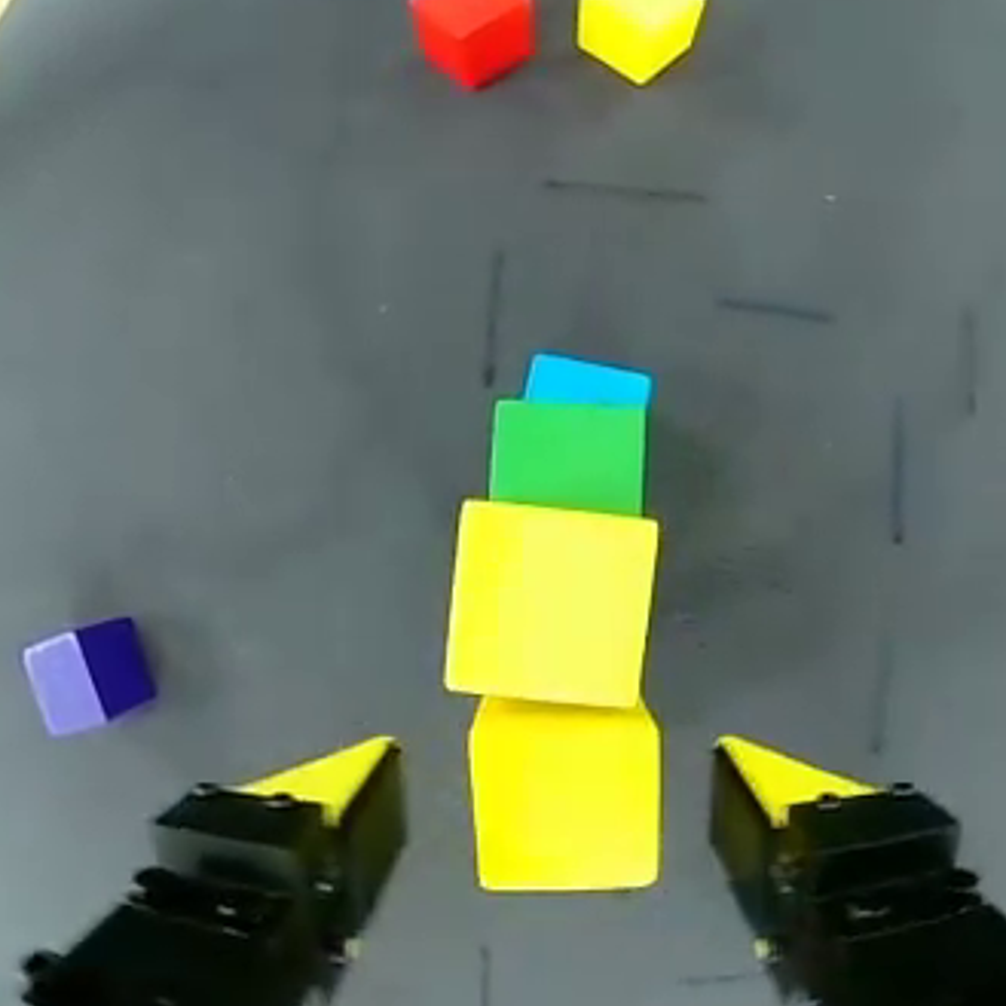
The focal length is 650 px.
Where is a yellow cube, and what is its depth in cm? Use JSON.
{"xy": [548, 585], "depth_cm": 9.6}
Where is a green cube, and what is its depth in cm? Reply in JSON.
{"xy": [576, 460], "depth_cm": 12.6}
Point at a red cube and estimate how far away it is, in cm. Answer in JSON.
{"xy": [475, 16], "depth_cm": 15.4}
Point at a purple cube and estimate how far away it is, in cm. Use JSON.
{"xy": [87, 674], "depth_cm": 14.6}
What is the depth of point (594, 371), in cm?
15.6
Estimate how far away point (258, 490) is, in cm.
17.9
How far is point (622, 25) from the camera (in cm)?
16.4
